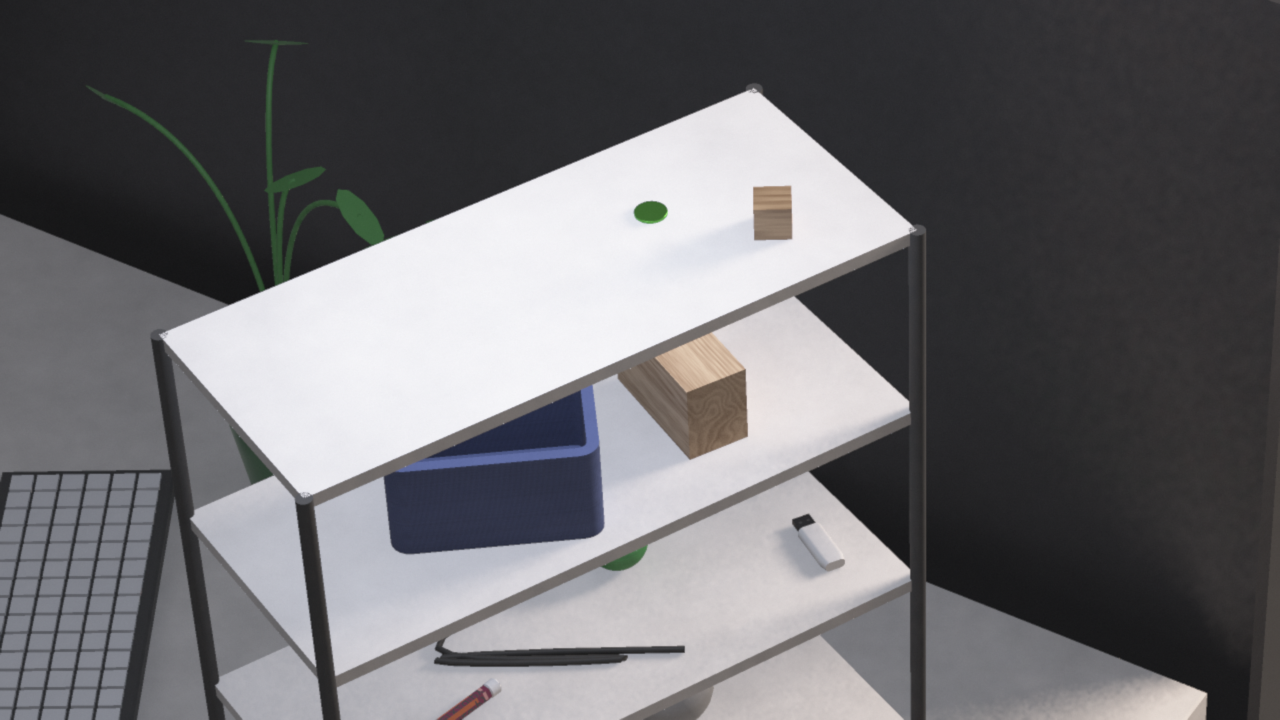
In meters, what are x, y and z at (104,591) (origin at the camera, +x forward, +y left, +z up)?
(3.022, 0.384, -0.166)

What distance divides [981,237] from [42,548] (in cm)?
72.8

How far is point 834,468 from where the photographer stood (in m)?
3.080

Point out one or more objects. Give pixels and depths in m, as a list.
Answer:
- coin (650, 212): 2.454 m
- plug (818, 543): 2.623 m

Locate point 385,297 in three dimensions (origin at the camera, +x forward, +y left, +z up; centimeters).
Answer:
(240.7, 14.5, 3.6)

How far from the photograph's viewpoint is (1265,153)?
8.773 feet

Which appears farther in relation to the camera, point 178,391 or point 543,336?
point 178,391

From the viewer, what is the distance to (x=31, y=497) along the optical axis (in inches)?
122.38

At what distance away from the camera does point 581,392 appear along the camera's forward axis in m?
2.448

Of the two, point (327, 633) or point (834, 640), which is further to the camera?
point (834, 640)

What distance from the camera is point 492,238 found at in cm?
244.5

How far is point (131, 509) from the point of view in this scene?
10.148 feet

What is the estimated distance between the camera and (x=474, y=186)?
312.6 centimetres

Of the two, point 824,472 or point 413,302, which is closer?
point 413,302

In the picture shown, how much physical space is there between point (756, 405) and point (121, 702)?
24.69 inches

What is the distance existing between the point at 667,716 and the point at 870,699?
0.453ft

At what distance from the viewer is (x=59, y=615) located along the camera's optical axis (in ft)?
9.871

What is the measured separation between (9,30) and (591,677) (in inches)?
40.16
